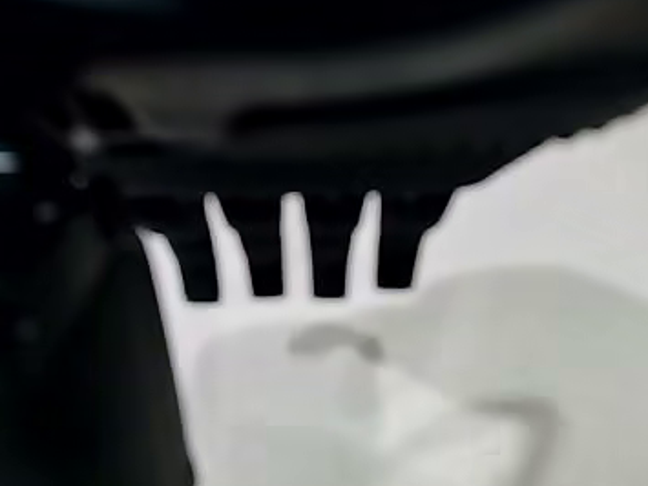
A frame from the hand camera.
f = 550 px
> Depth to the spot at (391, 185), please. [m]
0.074 m
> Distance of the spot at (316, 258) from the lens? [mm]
126 mm
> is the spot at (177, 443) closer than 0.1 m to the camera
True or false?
true
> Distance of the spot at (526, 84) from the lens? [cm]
5.9 cm
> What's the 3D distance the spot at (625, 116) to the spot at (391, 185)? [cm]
2.8 cm
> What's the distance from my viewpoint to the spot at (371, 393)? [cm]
20.7 cm
